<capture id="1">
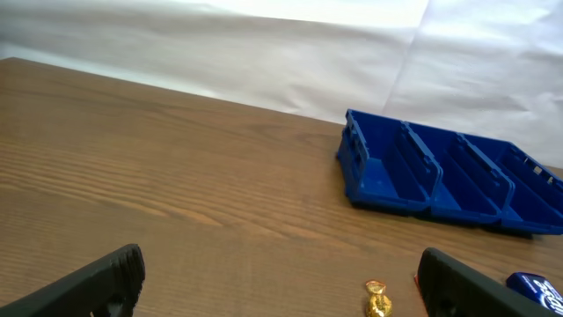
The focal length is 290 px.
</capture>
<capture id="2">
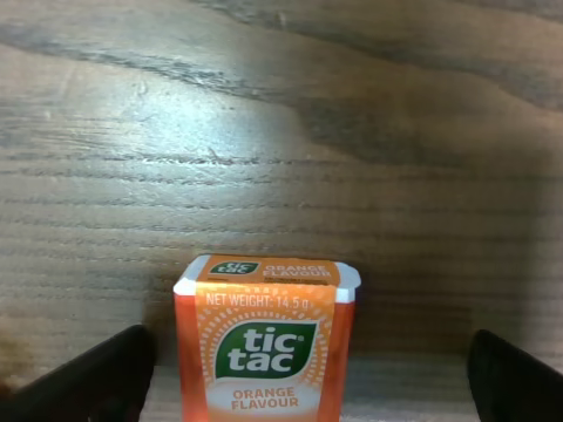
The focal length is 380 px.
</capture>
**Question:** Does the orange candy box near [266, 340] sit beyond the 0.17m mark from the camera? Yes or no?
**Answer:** no

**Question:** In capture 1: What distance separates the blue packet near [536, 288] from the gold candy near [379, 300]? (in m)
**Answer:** 0.182m

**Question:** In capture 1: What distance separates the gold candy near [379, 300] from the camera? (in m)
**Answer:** 0.260m

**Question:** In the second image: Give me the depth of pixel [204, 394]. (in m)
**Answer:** 0.085m

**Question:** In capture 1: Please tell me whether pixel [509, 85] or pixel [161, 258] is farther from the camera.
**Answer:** pixel [509, 85]

